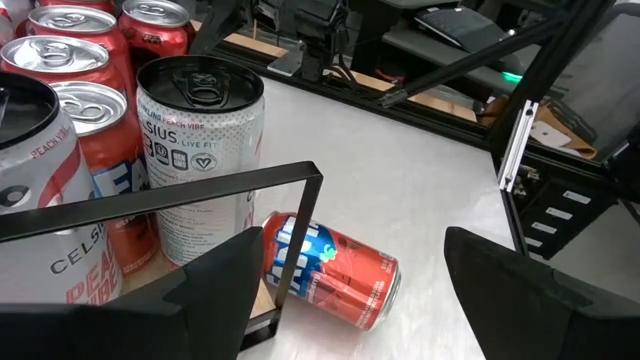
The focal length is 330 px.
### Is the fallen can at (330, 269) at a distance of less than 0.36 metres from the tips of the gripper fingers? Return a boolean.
True

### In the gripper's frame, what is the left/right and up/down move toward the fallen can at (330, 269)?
Left by 0.005 metres and down by 0.094 metres

